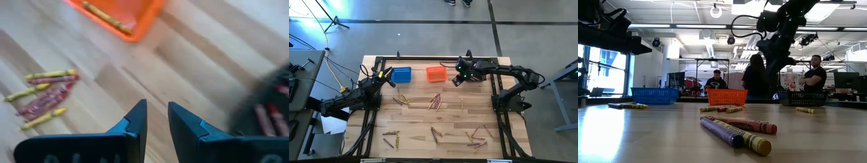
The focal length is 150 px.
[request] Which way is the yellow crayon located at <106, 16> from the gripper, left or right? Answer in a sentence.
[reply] Aligning the TCP with the yellow crayon located at <106, 16> requires a shift to the left.
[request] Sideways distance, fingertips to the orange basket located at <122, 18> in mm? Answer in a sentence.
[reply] Taken left-right from the claw, the orange basket located at <122, 18> is located 48 mm left.
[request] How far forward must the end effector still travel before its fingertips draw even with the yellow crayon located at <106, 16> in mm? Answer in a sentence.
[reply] Projected onto the approach axis, the distance from the fingertips to the yellow crayon located at <106, 16> comes to 144 mm.
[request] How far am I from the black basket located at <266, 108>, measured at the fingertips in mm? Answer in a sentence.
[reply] The black basket located at <266, 108> lies roughly 161 mm from the fingertips.
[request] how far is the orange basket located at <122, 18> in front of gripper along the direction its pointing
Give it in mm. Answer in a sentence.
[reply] The approach depth from the fingertips to the orange basket located at <122, 18> is about 144 mm.
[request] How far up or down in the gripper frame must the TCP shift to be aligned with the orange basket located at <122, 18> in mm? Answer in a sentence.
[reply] Seen from the wrist camera, the orange basket located at <122, 18> sits off the gripper axis vertically, at 68 mm up.
